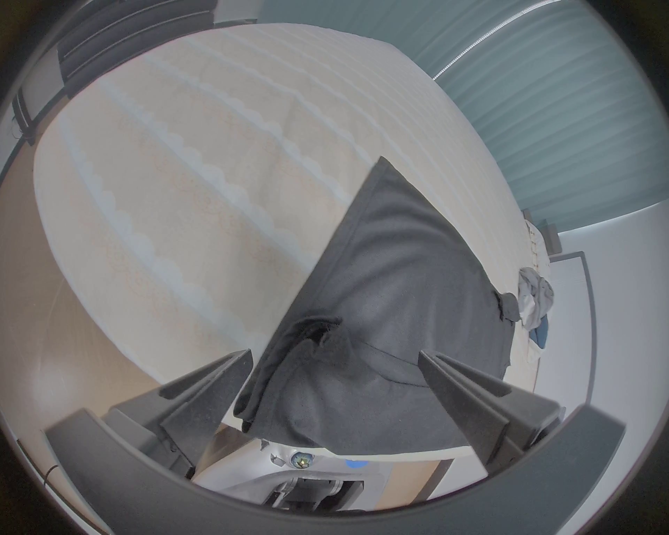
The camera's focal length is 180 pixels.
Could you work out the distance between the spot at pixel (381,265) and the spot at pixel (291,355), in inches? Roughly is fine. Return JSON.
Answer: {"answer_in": 5}
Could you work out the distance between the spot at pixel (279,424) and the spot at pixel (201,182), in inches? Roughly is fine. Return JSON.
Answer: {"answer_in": 8}
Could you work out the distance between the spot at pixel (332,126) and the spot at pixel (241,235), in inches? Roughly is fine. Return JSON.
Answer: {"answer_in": 7}
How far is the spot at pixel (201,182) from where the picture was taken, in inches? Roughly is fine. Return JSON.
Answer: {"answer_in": 5}
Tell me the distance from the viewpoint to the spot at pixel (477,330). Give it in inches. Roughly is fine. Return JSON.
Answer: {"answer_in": 10}
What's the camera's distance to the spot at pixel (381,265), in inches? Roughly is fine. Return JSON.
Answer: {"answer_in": 7}
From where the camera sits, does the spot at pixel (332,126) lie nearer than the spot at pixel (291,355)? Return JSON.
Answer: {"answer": false}
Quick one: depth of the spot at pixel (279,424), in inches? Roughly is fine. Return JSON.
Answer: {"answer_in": 4}
